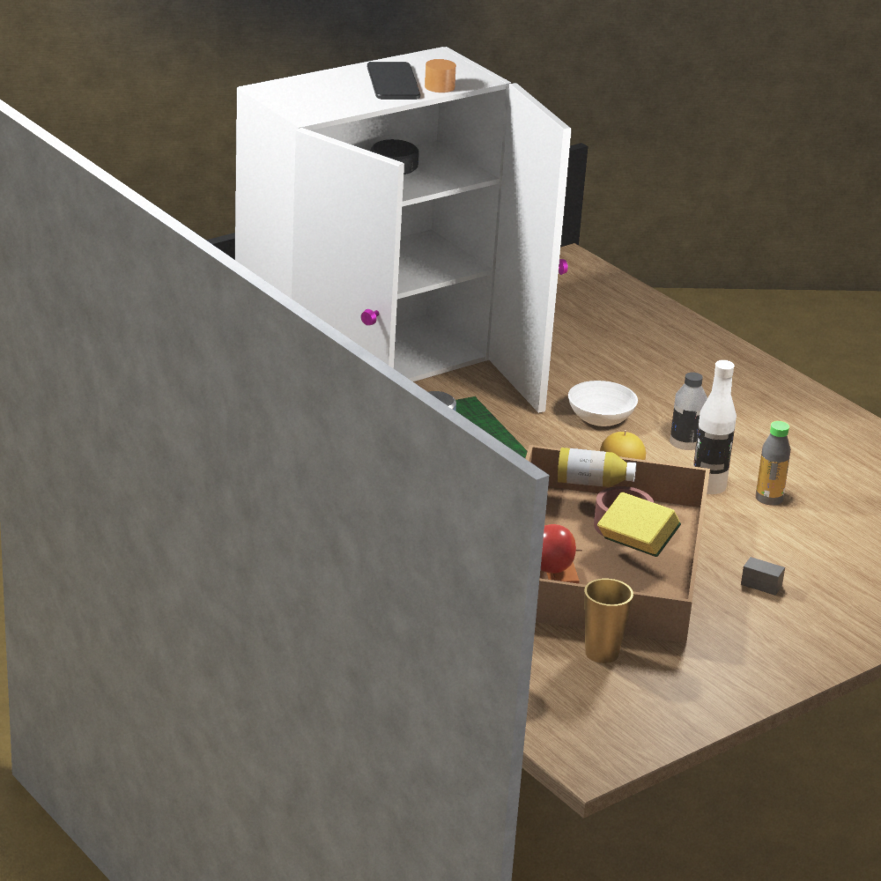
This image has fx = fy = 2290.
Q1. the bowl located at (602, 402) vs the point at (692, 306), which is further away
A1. The point at (692, 306)

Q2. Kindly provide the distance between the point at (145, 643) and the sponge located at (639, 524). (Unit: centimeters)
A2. Around 83 cm

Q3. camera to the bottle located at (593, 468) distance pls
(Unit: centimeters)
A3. Around 371 cm

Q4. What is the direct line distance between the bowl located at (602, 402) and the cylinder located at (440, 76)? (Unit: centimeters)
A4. Around 65 cm

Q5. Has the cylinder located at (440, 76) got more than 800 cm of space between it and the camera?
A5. Nope

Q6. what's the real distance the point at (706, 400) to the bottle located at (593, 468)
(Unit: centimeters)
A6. Around 32 cm

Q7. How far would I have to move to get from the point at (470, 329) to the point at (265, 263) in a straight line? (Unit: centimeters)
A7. Around 48 cm

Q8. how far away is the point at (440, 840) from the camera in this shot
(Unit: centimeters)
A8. Around 316 cm

